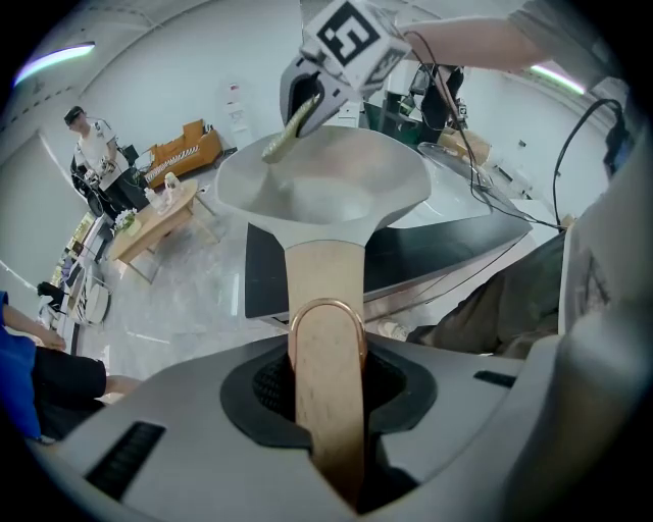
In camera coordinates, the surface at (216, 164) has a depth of 2.05 metres.
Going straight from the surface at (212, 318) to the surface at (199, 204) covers 1.45 metres.
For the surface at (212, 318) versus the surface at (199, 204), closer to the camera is the surface at (212, 318).
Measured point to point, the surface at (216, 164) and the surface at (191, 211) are 1.88 metres apart.
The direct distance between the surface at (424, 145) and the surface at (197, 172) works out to 3.14 metres.
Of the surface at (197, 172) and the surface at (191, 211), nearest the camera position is the surface at (191, 211).
